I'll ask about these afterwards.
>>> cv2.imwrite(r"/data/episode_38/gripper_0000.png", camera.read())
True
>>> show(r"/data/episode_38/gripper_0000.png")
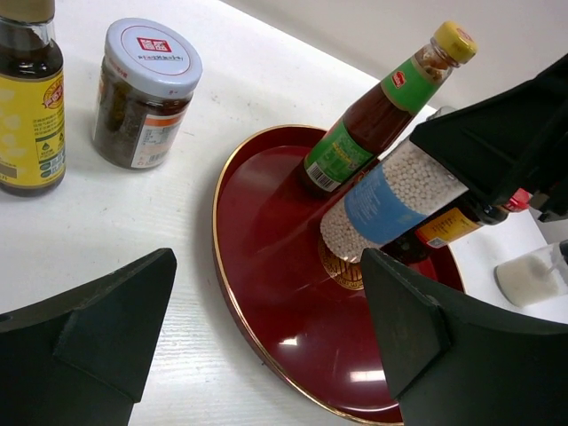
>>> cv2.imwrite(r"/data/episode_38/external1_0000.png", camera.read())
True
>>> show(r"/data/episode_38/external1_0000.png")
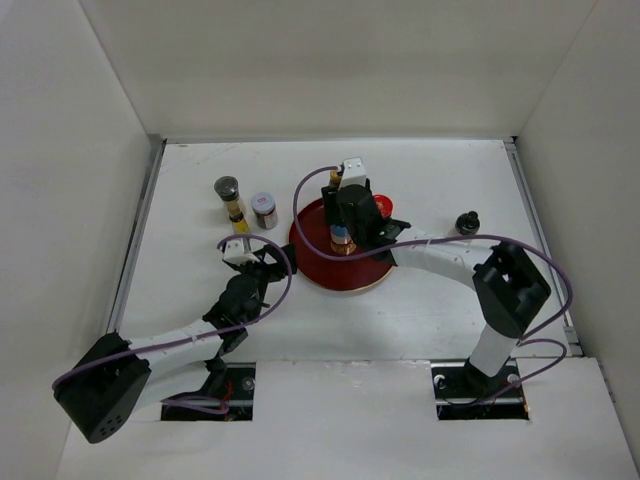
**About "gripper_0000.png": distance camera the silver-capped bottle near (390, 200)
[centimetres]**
27.4

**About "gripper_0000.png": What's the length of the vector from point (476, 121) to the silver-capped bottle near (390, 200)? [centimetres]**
8.8

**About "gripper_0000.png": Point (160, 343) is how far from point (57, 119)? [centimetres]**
15.0

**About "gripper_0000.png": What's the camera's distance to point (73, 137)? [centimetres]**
26.8

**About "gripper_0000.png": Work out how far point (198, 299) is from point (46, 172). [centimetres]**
13.1

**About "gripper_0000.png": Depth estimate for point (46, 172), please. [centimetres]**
21.7

